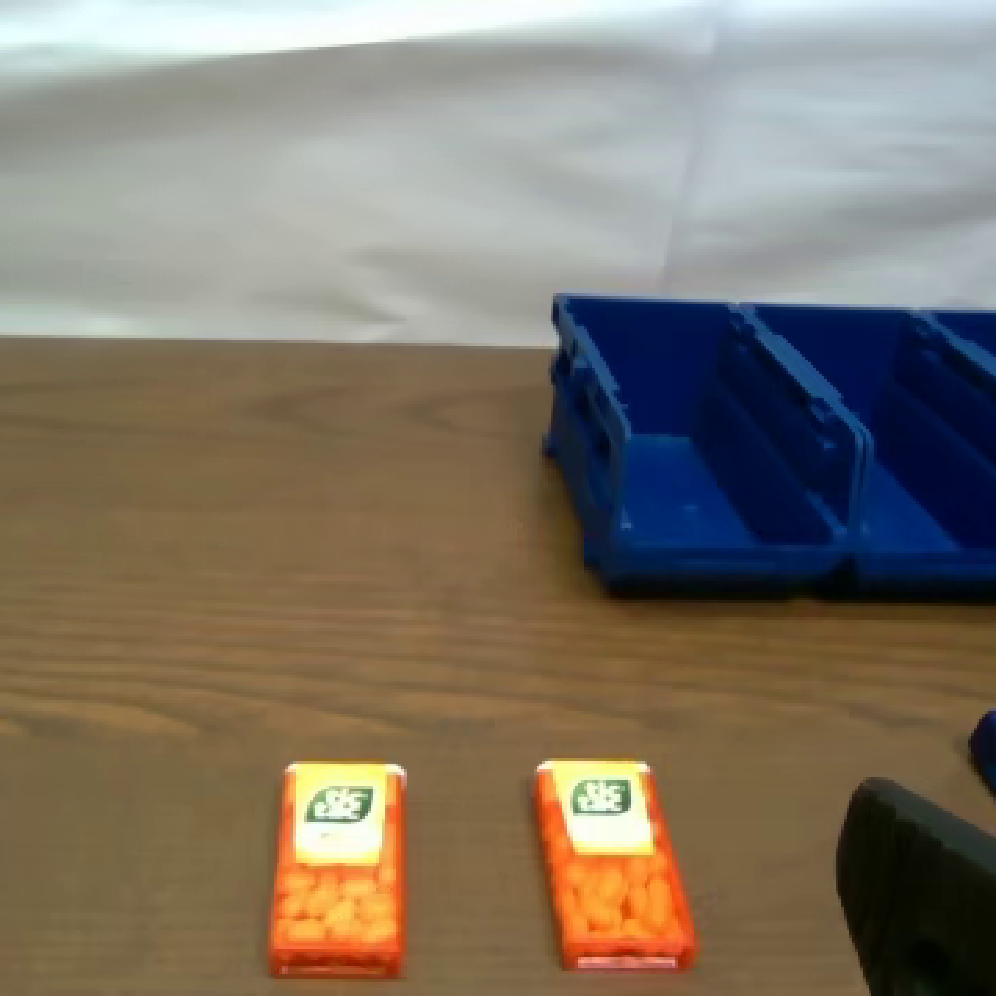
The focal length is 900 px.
Suppose the blue three-compartment tray at [834, 446] gets flicked horizontally so it leaves the picture as soon as possible. Does it go right or left? Return JSON.

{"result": "right"}

With 12 o'clock as straight ahead, which is closer to the direction of the blue three-compartment tray at [834, 446] for a viewer at the camera looking where it looks: 9 o'clock or 3 o'clock? Return JSON.

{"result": "3 o'clock"}

